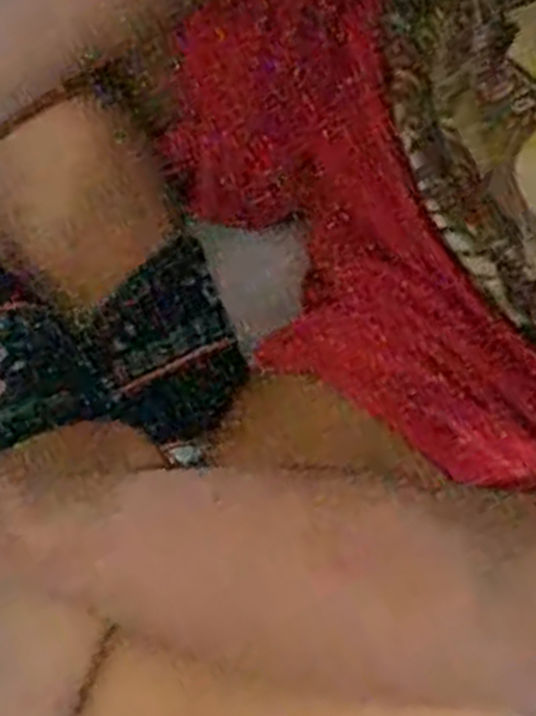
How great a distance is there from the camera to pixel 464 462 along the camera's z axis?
439 millimetres

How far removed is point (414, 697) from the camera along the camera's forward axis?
1.267 ft

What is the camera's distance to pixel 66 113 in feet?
1.642

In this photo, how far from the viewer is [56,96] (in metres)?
0.494

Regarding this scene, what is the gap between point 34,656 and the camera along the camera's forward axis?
1.371 feet

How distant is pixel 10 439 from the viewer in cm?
51.3

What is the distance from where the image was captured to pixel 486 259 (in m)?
0.450

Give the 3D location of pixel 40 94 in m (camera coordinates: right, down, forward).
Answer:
(-0.119, -0.138, 0.491)

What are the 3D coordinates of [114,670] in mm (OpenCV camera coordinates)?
(-65, 131, 416)

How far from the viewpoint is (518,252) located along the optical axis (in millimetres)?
428

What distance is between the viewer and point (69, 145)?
511 mm

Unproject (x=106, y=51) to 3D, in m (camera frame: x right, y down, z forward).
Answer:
(-0.084, -0.160, 0.489)
